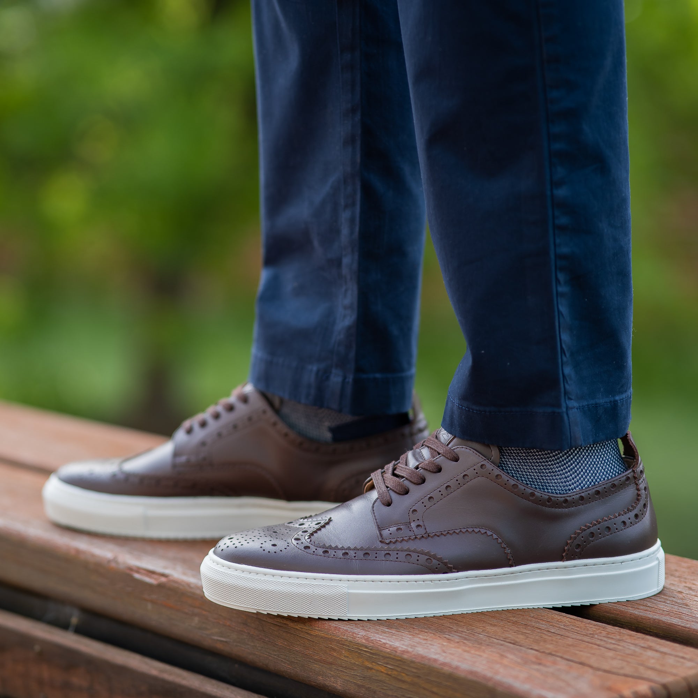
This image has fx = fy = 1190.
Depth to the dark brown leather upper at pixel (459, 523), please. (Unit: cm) 77.2
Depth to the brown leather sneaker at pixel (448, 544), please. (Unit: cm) 76.9
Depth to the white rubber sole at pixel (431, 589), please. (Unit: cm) 76.5
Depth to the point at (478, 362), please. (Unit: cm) 75.2
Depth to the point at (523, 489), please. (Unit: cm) 76.7
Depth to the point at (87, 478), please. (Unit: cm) 94.0
